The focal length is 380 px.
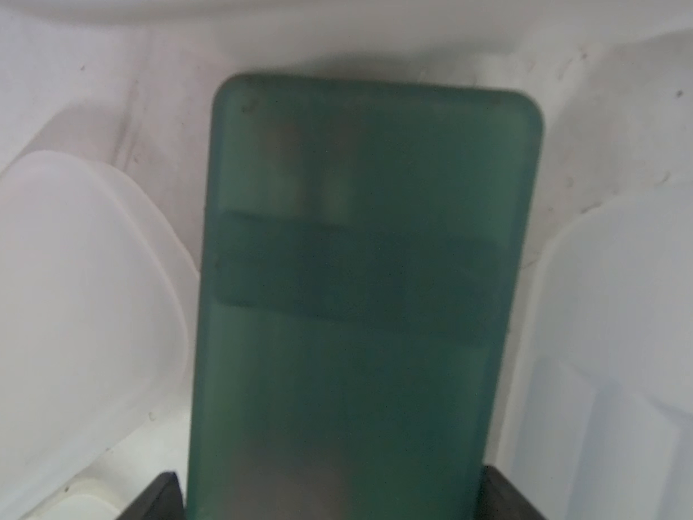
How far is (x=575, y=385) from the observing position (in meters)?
0.098

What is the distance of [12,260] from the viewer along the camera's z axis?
117mm

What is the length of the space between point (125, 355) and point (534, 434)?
12.4 cm

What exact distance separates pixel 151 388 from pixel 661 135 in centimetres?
15.4

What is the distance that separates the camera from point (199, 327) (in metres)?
0.084

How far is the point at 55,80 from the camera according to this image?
10.9 centimetres

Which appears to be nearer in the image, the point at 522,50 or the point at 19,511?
the point at 522,50

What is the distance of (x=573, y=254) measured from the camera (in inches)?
3.84

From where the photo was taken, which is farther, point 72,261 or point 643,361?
point 72,261

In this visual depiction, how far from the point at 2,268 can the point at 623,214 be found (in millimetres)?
181

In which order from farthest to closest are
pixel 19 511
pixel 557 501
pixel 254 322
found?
pixel 19 511 → pixel 557 501 → pixel 254 322

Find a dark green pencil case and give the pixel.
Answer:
(361, 295)

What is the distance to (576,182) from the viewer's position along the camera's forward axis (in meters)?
0.098

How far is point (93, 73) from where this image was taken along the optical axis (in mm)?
108

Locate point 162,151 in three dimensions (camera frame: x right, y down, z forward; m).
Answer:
(-0.054, -0.029, 0.108)

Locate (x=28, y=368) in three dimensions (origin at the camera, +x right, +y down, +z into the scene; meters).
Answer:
(-0.109, 0.035, 0.122)

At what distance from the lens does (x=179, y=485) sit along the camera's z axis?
3.47 inches

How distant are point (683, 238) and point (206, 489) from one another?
12.3 cm
